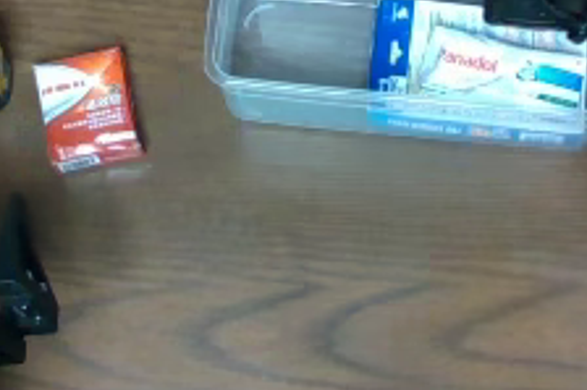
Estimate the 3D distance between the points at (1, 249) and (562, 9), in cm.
36.2
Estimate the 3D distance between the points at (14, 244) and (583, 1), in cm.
36.0
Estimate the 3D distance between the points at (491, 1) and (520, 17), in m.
0.020
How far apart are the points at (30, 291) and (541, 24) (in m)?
0.345
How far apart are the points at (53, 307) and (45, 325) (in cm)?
1.2
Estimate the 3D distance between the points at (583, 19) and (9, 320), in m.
0.393
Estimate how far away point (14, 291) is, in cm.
70.2
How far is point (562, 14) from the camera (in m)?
0.718
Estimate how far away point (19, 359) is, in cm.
73.1
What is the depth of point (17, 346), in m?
0.725
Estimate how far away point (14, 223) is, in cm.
72.7
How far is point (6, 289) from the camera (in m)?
0.698
